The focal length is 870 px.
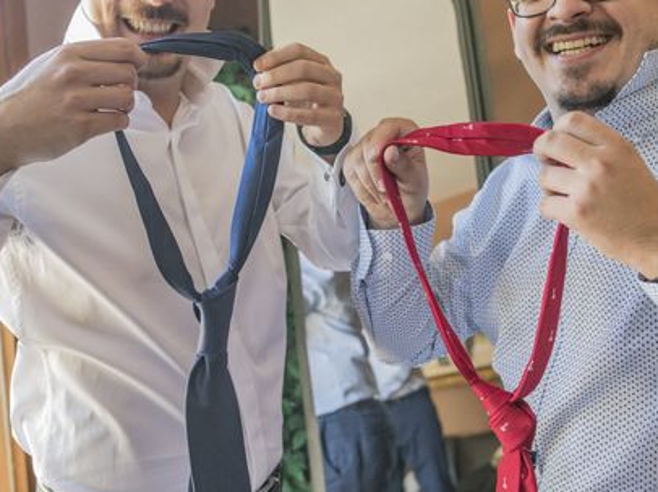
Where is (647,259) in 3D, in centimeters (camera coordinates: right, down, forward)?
(35, 2, 95)

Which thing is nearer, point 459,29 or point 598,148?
point 598,148

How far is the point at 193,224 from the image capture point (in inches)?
52.3

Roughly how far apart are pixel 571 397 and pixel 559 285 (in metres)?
0.24

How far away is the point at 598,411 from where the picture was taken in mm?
1172

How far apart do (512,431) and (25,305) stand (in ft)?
2.31

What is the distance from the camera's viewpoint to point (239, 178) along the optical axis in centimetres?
143

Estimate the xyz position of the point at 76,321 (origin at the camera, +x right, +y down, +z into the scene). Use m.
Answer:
(-0.36, 0.11, 1.26)

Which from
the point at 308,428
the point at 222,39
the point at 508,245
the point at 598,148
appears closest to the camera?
the point at 598,148

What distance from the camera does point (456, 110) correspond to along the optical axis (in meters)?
3.01

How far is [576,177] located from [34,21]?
1768mm

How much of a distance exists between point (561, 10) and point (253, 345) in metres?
0.68

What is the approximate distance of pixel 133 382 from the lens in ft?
4.13

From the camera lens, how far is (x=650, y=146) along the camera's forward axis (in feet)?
4.01

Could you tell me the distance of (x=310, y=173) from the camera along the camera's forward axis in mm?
1514

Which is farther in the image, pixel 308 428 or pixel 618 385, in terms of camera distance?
pixel 308 428

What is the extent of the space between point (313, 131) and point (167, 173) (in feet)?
0.81

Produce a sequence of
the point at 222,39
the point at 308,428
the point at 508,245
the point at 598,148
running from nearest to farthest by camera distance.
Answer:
the point at 598,148 → the point at 222,39 → the point at 508,245 → the point at 308,428

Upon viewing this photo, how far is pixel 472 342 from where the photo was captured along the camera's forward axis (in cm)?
301

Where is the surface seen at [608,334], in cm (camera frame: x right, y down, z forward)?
(38, 12, 117)

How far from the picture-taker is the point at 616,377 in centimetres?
116

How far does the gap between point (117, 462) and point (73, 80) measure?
1.82 feet
